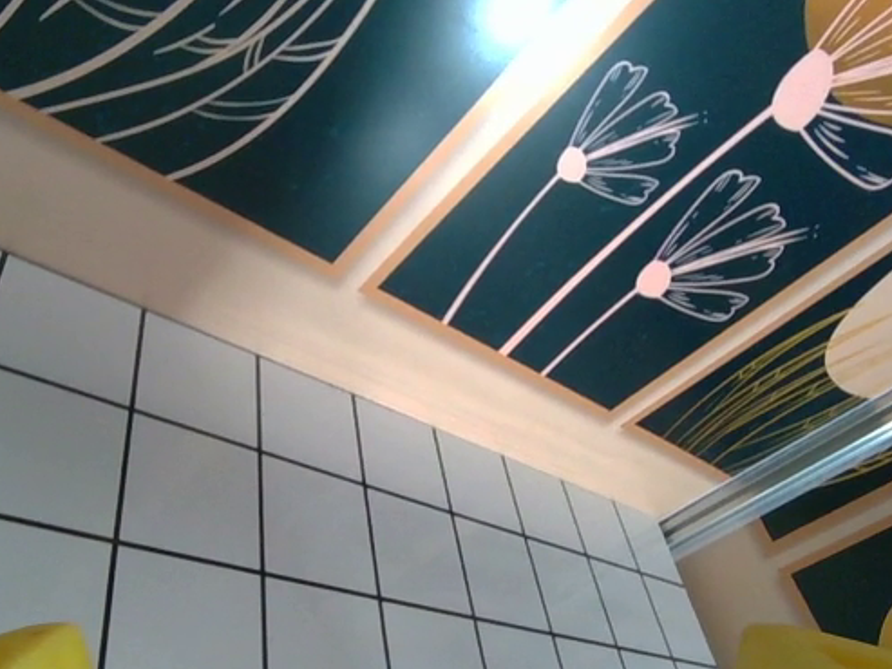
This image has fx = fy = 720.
Query: remaining fingertip advance to the bright glare near 521,6 (m)? Number only.
Result: 0.404
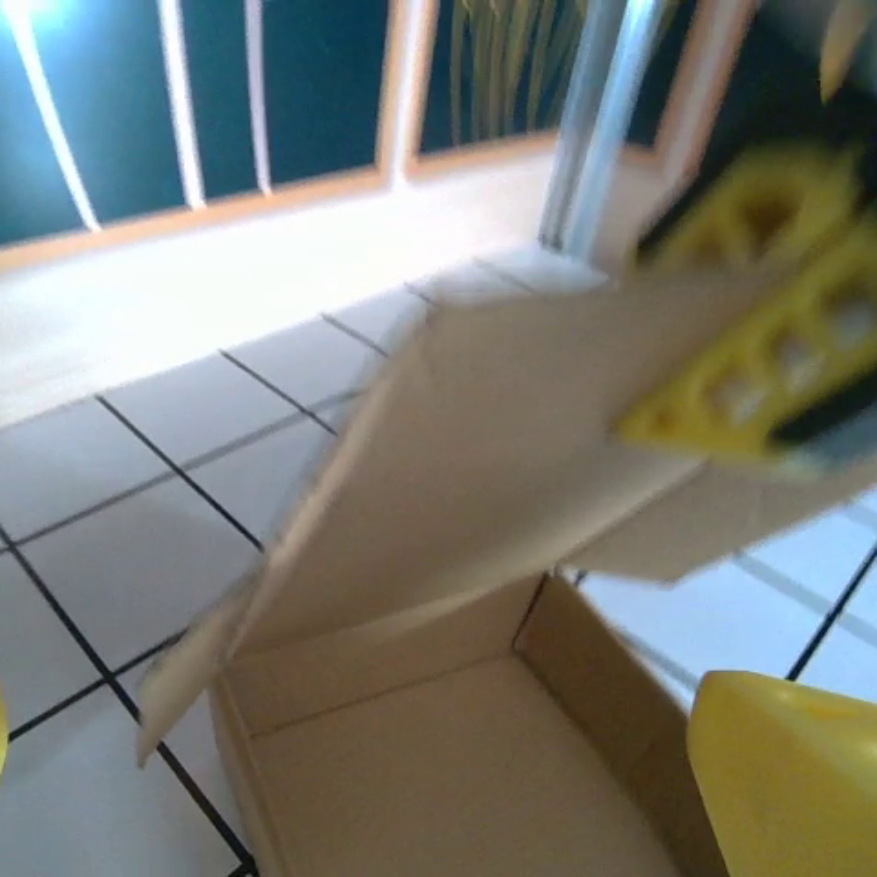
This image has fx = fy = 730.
Query: remaining fingertip advance to the tilted lid near 521,439 (m)? Number only.
Result: 0.058
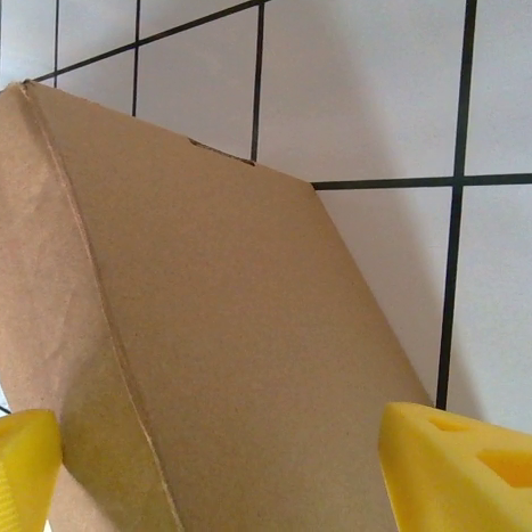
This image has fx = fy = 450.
Query: remaining fingertip advance to the paper box near 186,327 (m)? Number only.
Result: 0.013
